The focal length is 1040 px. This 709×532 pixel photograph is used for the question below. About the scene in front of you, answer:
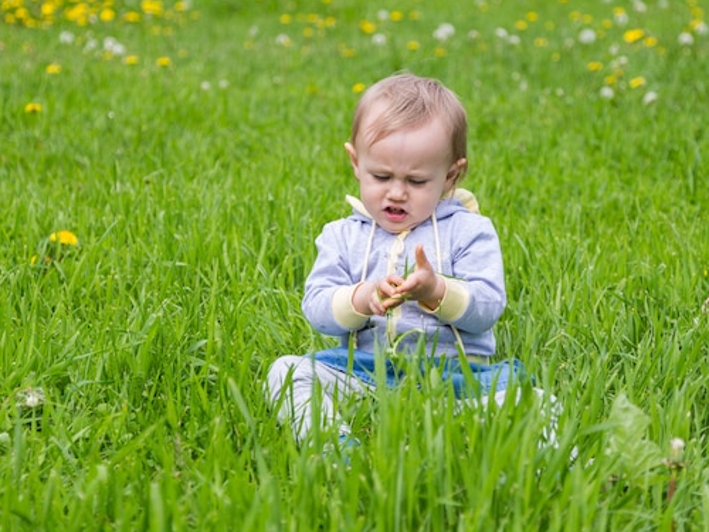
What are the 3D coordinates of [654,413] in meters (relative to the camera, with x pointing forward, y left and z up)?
(2.02, -0.58, -0.28)

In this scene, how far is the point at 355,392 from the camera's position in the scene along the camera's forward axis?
213cm

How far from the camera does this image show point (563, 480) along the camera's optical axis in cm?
181

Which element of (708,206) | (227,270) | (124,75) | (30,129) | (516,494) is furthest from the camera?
(124,75)

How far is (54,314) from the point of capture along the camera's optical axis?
2.58 meters

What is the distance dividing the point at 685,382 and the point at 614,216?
1595mm

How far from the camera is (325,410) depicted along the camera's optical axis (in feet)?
6.72

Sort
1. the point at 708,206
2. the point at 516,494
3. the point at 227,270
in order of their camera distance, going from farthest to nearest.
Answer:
the point at 708,206 > the point at 227,270 > the point at 516,494

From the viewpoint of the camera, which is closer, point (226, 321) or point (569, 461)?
point (569, 461)

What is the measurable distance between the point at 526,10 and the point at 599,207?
6327mm

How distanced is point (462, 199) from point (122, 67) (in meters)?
4.01

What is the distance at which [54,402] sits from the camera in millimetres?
2255

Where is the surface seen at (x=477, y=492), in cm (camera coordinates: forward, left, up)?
(167, -20, -36)

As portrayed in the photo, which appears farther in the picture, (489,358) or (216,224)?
(216,224)

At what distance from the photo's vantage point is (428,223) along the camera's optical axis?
2.47 metres

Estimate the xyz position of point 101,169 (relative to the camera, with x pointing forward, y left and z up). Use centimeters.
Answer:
(409, 100, 38)

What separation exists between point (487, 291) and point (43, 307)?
1.16 meters

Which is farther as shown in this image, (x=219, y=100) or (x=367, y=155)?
(x=219, y=100)

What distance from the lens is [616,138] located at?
4.59m

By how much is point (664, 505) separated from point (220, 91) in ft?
13.5

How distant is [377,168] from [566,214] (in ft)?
4.59

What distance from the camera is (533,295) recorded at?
2809 mm

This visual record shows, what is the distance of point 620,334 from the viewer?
8.36 ft
